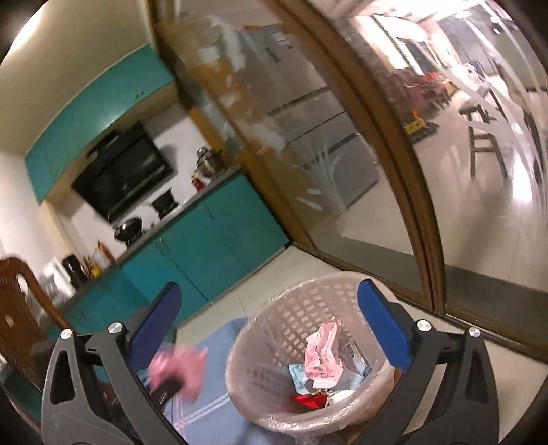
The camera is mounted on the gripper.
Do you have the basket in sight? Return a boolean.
True
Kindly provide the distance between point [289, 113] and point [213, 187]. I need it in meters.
1.033 m
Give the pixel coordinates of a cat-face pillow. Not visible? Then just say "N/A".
N/A
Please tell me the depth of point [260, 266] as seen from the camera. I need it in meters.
1.697 m
